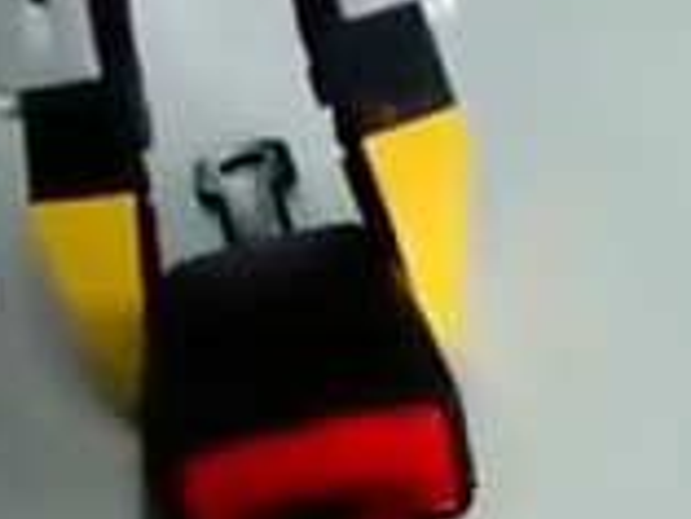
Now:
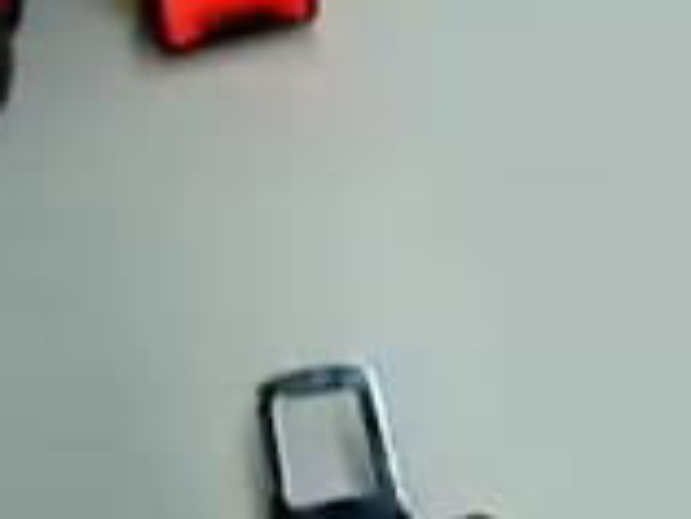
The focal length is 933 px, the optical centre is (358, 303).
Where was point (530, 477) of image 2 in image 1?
out of view
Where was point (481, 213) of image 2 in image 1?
out of view
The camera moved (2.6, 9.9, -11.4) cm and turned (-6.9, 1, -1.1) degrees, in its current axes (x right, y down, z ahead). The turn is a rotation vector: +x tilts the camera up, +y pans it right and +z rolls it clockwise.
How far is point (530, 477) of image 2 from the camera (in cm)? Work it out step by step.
Same point in image 1: out of view, so can't triangulate
Estimated depth: about 15.8 cm
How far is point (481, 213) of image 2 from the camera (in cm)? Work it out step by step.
Same point in image 1: out of view, so can't triangulate
Estimated depth: about 20.9 cm
